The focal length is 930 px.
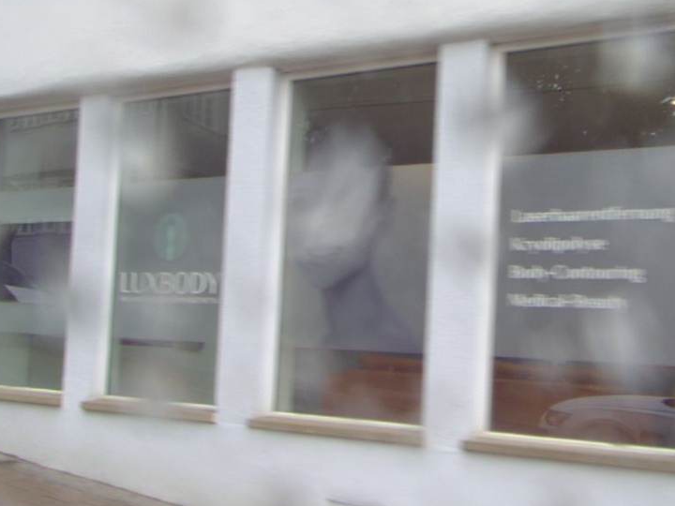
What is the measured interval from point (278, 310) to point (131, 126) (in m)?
1.89

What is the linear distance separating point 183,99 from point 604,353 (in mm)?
3293

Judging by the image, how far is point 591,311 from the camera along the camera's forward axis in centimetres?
453

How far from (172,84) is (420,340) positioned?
7.97ft

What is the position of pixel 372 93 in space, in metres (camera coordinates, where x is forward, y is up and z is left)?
(6.63, 1.08, -0.26)

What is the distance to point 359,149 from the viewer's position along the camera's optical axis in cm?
820

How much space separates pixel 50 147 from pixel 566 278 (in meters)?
4.92

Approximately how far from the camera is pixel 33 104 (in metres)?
6.97

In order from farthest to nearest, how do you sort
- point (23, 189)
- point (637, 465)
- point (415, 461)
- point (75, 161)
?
point (75, 161), point (23, 189), point (415, 461), point (637, 465)

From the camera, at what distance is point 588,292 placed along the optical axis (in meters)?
4.53

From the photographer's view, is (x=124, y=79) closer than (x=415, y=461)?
No

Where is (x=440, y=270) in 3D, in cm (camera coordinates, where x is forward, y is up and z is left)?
(495, -9, -56)

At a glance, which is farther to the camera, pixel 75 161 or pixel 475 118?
pixel 75 161

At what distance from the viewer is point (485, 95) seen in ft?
16.1

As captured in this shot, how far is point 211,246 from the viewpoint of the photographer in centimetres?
600

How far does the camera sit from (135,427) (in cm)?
603

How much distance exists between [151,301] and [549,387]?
2.74 m

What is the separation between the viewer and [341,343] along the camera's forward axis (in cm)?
538

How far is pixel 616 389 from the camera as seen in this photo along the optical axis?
197 inches

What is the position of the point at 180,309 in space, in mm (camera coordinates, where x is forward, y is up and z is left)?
(6025, -357, 1002)

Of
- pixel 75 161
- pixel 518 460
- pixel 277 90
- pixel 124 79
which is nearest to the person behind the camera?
pixel 518 460

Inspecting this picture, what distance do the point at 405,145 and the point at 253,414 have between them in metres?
3.28

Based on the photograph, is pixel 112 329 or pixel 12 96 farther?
pixel 12 96
